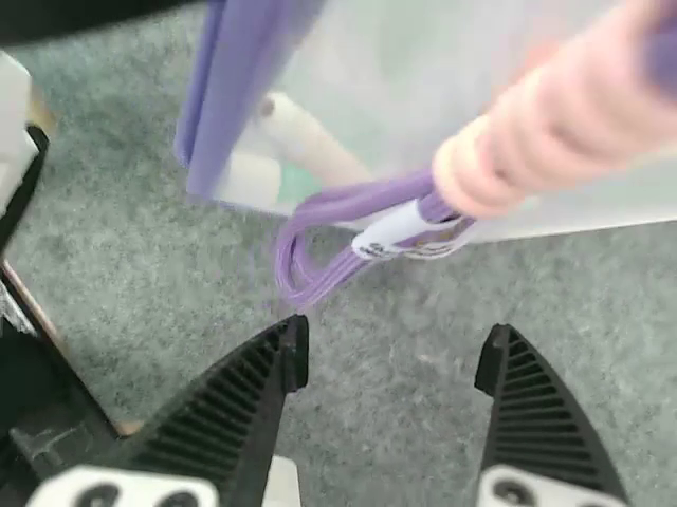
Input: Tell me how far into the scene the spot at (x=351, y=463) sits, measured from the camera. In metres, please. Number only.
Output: 0.246
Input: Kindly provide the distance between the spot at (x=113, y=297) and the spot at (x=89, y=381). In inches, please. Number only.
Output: 1.6
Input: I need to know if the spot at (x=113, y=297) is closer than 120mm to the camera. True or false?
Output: False
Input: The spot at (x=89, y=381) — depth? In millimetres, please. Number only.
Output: 228
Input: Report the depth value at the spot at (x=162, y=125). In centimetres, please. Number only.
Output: 23.5
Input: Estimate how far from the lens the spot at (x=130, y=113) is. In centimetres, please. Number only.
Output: 23.3
